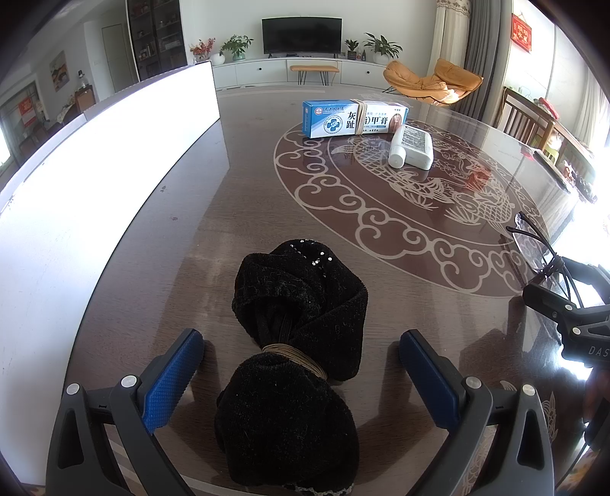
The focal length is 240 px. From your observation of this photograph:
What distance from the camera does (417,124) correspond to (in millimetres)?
297

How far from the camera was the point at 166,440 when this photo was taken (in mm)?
81

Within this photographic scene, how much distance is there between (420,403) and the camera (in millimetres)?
92

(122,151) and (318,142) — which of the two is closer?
(122,151)

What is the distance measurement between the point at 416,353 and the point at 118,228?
0.731ft

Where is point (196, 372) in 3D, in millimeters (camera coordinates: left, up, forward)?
(52, -56, 104)

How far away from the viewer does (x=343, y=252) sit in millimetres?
147

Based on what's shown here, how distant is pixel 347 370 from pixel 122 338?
13.3 centimetres

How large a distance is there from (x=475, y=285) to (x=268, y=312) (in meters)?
0.140

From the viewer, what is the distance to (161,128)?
6.99 inches

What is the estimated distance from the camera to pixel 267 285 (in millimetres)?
93

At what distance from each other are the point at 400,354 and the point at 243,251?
111 millimetres

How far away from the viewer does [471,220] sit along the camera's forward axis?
0.167 m

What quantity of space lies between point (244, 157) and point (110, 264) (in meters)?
0.163

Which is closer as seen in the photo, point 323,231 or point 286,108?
point 323,231

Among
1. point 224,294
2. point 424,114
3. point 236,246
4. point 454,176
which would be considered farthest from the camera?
point 424,114

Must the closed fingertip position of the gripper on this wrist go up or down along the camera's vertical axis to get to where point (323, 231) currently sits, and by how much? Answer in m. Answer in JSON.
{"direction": "up", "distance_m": 0.057}

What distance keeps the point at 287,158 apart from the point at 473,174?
229 millimetres

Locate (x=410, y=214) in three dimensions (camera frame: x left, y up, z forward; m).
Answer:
(-0.088, 0.040, 0.168)

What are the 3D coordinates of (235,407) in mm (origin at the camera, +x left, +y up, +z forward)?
(19, -43, 60)

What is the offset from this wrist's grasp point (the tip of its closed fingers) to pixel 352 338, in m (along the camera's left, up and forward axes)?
(-0.022, 0.005, -0.039)

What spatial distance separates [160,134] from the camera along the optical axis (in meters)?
0.179

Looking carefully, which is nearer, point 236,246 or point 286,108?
point 236,246

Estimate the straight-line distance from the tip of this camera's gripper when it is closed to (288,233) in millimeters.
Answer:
62

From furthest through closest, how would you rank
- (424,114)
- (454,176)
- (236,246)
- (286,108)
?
(424,114)
(286,108)
(454,176)
(236,246)

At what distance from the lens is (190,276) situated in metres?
0.138

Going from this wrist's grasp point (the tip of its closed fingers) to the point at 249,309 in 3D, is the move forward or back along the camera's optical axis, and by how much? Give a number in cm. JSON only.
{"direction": "back", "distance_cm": 3.3}
